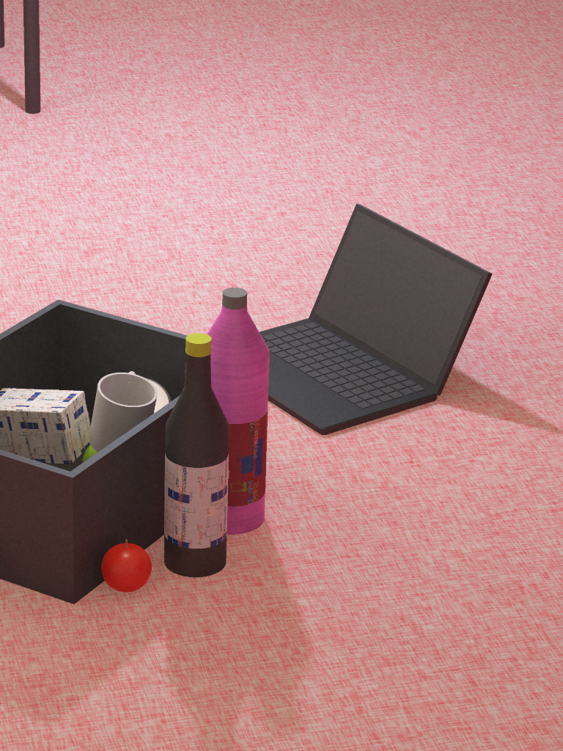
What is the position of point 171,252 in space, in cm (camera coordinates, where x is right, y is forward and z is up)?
(-17.4, 380.8, 19.4)

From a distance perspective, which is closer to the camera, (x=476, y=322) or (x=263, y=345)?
(x=263, y=345)

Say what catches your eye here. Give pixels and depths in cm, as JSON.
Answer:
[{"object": "bottle", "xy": [242, 407], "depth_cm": 293.5}, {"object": "mug", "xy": [120, 407], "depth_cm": 296.9}]

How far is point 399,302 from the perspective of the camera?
3442mm

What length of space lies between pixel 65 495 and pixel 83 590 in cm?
13.7

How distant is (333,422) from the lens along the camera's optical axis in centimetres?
326.8

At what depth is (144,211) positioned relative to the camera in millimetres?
3958

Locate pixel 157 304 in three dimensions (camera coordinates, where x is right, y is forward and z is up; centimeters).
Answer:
(-18.6, 362.8, 10.6)

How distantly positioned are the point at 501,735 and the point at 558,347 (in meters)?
1.01

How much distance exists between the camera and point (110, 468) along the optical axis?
2.85 m

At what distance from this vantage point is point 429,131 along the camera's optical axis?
14.233ft

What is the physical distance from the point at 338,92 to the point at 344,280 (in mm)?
1058

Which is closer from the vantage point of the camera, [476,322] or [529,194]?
[476,322]

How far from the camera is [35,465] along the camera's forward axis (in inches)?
110.30

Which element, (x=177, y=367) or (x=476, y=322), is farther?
(x=476, y=322)

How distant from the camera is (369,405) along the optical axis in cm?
331.5

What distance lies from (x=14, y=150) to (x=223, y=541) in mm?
1458

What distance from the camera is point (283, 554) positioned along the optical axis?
9.750 feet
